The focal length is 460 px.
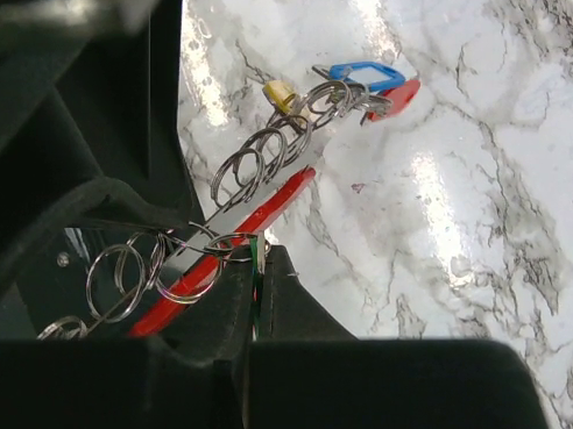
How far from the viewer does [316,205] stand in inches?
12.30

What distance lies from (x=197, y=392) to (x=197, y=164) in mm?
281

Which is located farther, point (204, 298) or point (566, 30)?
point (566, 30)

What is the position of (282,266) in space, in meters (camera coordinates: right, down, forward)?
(-0.001, 0.014, 0.121)

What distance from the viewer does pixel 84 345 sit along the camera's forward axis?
34 mm

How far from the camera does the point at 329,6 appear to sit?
289 millimetres

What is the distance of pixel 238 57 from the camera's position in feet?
0.990

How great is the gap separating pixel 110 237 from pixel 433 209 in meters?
0.231

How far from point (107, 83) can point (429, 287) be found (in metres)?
0.271

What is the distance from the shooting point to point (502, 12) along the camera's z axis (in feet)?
0.910

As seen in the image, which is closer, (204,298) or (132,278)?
(204,298)

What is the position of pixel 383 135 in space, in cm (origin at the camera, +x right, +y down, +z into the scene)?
(6.4, -5.2, 29.9)

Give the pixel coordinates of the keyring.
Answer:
(277, 147)

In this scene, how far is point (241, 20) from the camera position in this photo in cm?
29.7

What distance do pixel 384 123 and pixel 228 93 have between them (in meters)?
0.106

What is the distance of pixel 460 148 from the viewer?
0.294 meters

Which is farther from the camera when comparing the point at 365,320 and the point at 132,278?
the point at 132,278

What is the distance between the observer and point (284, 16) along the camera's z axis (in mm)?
294
